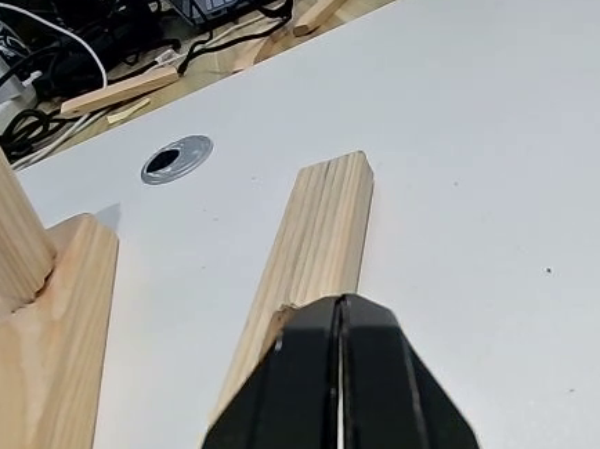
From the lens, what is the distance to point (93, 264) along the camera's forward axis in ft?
0.764

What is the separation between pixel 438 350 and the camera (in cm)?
13.9

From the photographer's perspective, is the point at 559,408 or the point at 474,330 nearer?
the point at 559,408

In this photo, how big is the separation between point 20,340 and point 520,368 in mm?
200

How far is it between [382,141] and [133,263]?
0.160 metres

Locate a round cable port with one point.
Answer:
(176, 159)

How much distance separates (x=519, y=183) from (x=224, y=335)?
14.8 centimetres

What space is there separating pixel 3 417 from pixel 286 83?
29.7 centimetres

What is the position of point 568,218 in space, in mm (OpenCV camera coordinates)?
(107, -2, 160)

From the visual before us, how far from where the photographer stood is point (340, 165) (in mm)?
212

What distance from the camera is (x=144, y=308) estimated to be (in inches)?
8.49

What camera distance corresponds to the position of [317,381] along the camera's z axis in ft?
0.224

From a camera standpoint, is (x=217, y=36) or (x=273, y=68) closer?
(x=273, y=68)

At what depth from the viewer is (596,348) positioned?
119mm

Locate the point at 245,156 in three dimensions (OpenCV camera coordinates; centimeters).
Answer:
(-3.6, -4.5, 29.9)

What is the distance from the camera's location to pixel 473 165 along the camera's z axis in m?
0.206

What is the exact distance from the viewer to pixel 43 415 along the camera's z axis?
0.151 m

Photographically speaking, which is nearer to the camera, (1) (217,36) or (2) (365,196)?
(2) (365,196)
